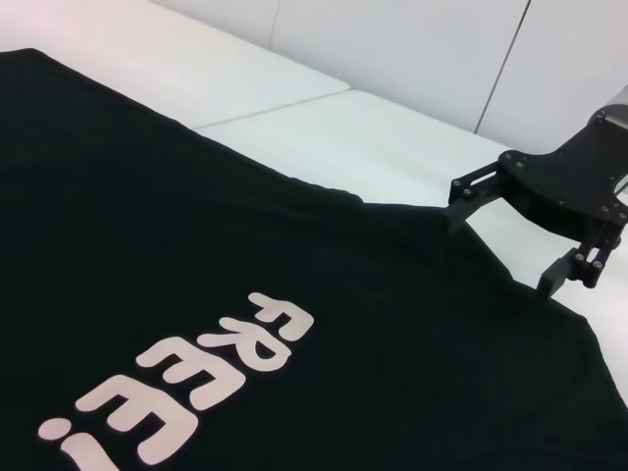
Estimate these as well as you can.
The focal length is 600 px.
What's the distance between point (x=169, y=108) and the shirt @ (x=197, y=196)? 0.20 m.
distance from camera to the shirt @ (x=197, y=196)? 0.47 m.
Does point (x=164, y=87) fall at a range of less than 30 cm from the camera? No.
